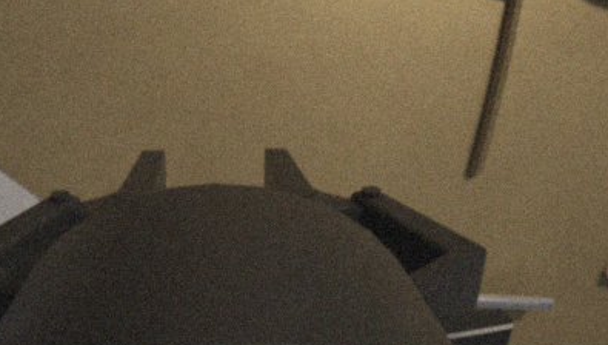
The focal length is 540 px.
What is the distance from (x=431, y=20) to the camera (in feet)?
0.692

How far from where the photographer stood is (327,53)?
0.682 ft

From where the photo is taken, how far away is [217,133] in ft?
0.690

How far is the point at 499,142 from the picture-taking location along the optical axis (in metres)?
0.233

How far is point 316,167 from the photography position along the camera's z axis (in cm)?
22.2

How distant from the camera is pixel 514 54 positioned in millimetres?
222

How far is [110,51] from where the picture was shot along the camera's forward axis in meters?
0.193

